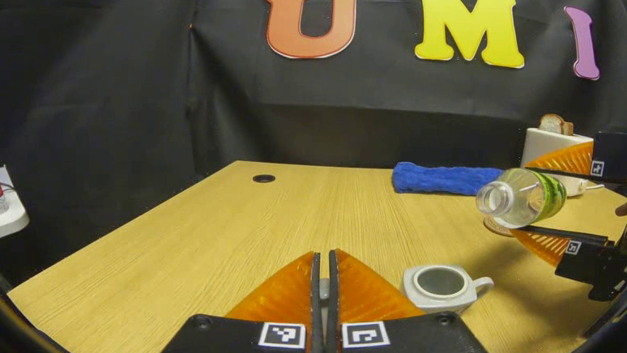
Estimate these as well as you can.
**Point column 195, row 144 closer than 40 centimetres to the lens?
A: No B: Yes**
A

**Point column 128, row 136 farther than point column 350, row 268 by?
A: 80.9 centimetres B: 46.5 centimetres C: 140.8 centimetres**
B

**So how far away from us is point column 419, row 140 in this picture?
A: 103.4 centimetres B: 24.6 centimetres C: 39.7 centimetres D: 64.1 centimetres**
D

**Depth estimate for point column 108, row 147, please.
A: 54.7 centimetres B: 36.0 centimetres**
A

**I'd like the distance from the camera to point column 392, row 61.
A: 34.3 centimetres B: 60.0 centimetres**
B

